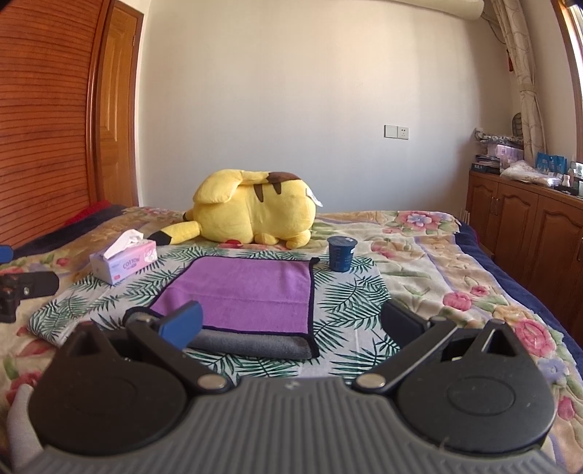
Q: please estimate depth for point (x=108, y=317)
Answer in a sentence.
A: Point (x=108, y=317) sits about 0.37 metres away.
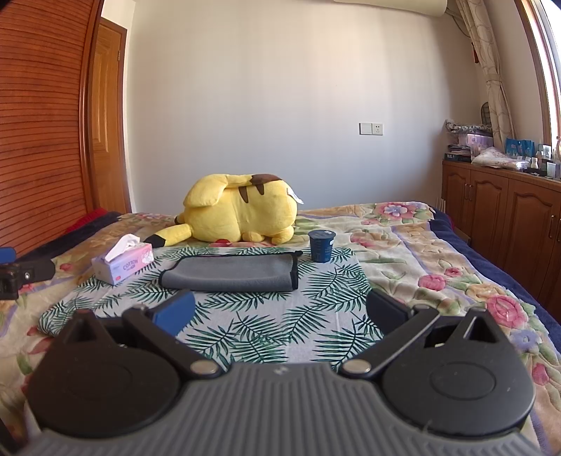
Q: please estimate depth for point (x=150, y=76)
Answer in a sentence.
A: Point (x=150, y=76) sits about 1.62 metres away.
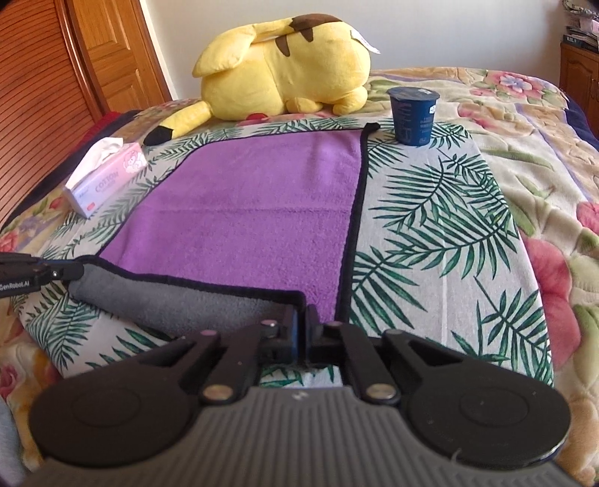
Q: please estimate depth for point (x=206, y=250)
Answer in a sentence.
A: Point (x=206, y=250) sits about 0.24 metres away.
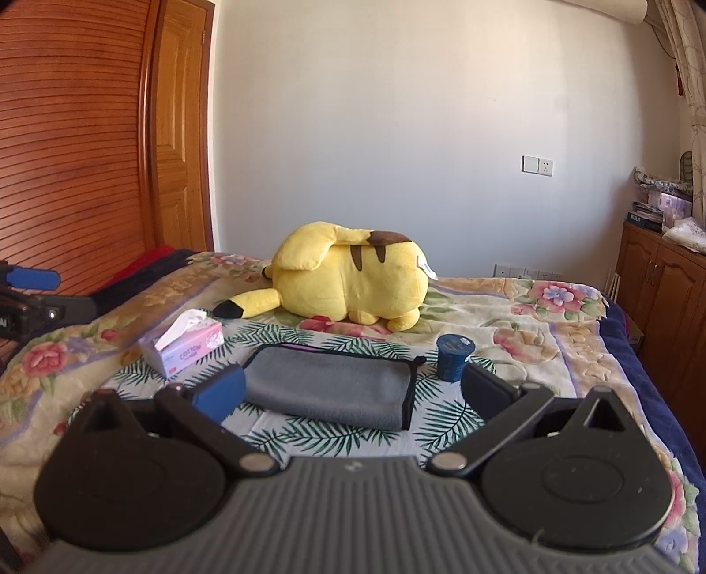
Q: please estimate depth for point (x=309, y=406)
Answer in a sentence.
A: Point (x=309, y=406) sits about 0.45 metres away.
